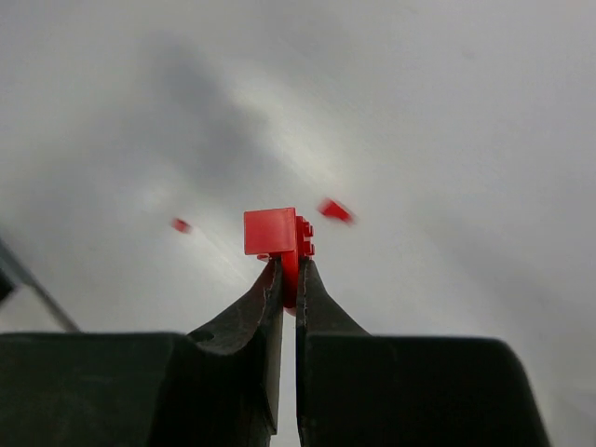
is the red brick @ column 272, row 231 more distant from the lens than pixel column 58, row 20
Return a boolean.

false

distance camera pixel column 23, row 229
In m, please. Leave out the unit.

0.463

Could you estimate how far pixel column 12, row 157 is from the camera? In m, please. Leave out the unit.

0.469

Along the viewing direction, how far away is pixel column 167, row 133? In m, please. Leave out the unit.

0.444

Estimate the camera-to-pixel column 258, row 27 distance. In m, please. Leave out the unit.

0.437

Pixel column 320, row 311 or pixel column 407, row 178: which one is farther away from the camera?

pixel column 407, row 178

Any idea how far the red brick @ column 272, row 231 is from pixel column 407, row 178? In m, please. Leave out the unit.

0.302

